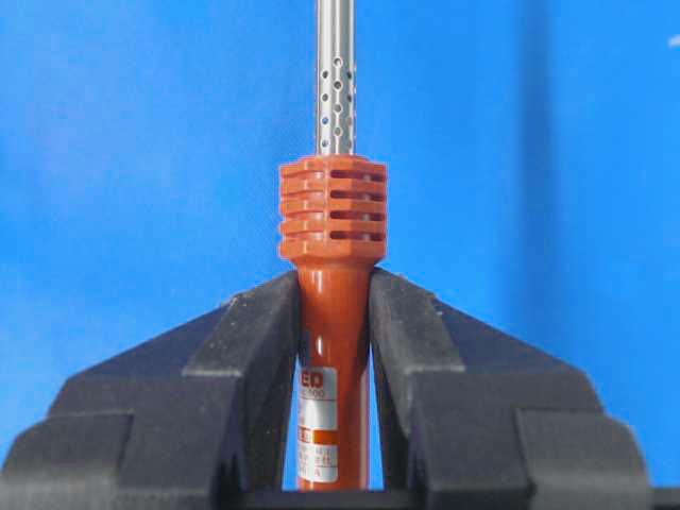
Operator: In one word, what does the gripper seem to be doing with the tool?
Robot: grasping
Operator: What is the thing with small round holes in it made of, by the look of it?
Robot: shiny metal
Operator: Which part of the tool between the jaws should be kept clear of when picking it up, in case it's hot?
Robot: Keep clear of the metal end and hold it by the plastic handle.
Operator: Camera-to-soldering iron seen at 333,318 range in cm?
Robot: Around 15.1 centimeters
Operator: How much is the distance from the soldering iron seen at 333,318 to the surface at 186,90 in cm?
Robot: Around 11.9 centimeters
